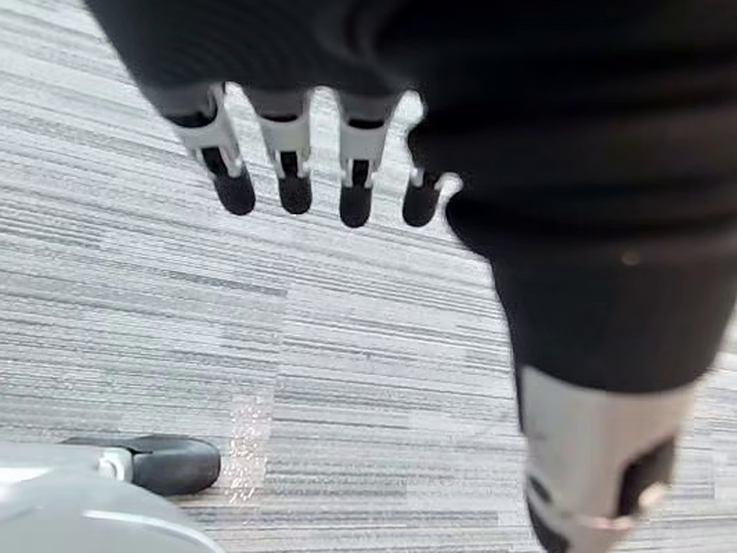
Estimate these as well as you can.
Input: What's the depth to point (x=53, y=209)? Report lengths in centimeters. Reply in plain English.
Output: Point (x=53, y=209) has a depth from the camera of 52.8cm.
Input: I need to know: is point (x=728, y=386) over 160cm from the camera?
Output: no
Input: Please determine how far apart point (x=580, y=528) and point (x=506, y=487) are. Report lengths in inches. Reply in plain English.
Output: The real-world distance between point (x=580, y=528) and point (x=506, y=487) is approximately 27.5in.
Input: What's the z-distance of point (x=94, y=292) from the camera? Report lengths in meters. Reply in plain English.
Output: Point (x=94, y=292) sits 0.525m from the camera.
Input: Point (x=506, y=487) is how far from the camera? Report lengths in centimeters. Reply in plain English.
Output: The distance between the lens and point (x=506, y=487) is 70.3cm.
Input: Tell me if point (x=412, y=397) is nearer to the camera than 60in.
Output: yes
